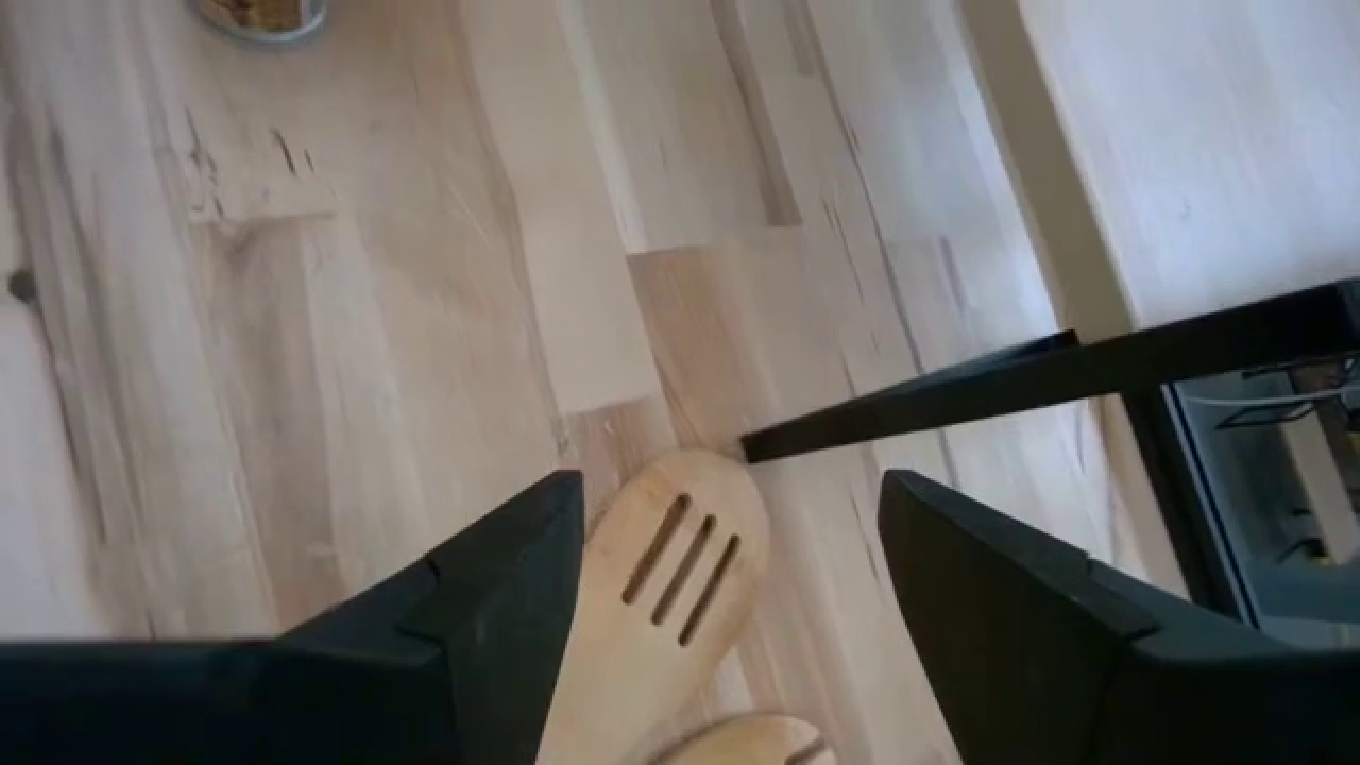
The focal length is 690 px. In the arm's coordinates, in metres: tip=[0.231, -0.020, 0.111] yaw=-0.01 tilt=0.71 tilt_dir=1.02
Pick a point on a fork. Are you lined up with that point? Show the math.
Fork: at (664, 585)
Spot straight below the gripper: (548, 523)
Error right in the picture ≈ 0.036 m
Error up in the picture ≈ -0.020 m
Picture right, in the arm's axes = (cos(yaw), sin(yaw)) = (cos(-0.01), sin(-0.01)) = (1.000, -0.010)
Picture up, in the arm's axes = (-sin(yaw), cos(yaw)) = (0.010, 1.000)
Move = error right × picture right + error up × picture up = 0.036 × (1.000, -0.010) + (-0.020) × (0.010, 1.000) = (0.036, -0.020) m
New position = tip + move = (0.231, -0.020) + (0.036, -0.020) = (0.267, -0.040) m
Distance to move = √(0.036² + (-0.020)²) = 0.041 m
Lined up (within 0.02 m)? 0.041 ≥ 0.02, so no
